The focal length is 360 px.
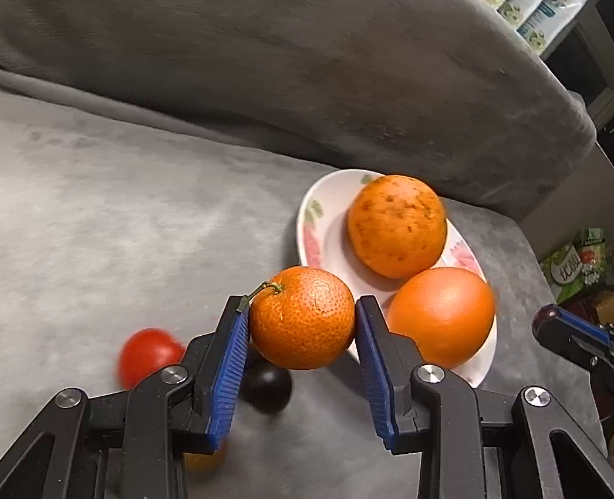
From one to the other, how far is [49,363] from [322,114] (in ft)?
0.800

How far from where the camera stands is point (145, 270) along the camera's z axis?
17.5 centimetres

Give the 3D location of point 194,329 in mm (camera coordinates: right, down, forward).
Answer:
(-56, 41, 173)

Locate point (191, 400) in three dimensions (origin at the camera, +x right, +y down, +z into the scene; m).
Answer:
(-0.027, 0.036, 0.076)

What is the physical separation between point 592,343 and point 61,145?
13.05 inches

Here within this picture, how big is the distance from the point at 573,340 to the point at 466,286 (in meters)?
0.075

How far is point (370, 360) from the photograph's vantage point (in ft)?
0.313

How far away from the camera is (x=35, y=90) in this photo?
7.24 inches

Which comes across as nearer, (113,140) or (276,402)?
(276,402)

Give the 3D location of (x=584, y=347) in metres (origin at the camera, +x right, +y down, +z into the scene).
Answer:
(0.150, 0.058, 0.149)

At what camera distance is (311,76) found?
228 millimetres

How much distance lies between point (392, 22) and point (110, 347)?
0.833ft

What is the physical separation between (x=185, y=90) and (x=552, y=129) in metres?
0.400

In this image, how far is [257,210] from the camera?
238 mm

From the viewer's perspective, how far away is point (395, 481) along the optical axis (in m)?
0.174

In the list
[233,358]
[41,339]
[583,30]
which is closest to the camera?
[233,358]

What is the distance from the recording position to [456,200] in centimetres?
41.5

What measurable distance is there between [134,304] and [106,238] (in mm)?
40

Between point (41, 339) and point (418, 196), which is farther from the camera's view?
point (418, 196)

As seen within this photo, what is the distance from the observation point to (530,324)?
0.344 meters

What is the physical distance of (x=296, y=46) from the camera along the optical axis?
0.672 ft

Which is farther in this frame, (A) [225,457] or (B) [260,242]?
(B) [260,242]

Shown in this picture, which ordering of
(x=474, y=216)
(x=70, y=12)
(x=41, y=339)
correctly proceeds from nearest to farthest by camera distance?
(x=41, y=339) → (x=70, y=12) → (x=474, y=216)
